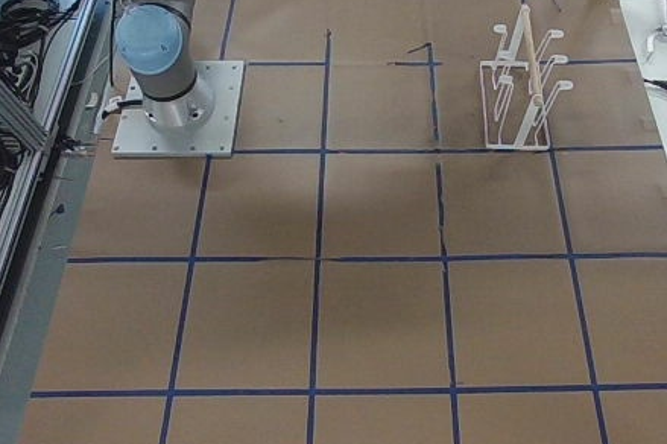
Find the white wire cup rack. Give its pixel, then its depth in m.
(520, 91), 1.237 m
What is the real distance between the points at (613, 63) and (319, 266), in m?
0.818
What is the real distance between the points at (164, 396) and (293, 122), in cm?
58.8
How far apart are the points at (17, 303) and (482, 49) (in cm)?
169.4
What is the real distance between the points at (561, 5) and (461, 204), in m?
0.623
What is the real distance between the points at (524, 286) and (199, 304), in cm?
59.5
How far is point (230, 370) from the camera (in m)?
0.963
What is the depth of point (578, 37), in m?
1.334
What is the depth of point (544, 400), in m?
0.933
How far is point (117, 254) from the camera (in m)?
1.065
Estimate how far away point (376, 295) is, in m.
1.028
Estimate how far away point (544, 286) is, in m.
1.032
